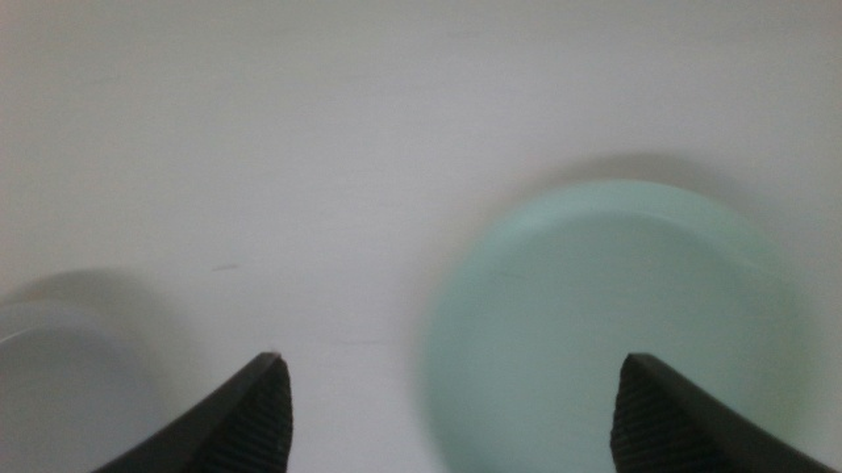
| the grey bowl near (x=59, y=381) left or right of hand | Left |
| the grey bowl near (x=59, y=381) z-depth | 347 mm |
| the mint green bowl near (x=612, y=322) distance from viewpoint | 300 mm |
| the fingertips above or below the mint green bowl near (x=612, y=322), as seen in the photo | Below |
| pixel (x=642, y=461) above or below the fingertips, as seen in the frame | Below |
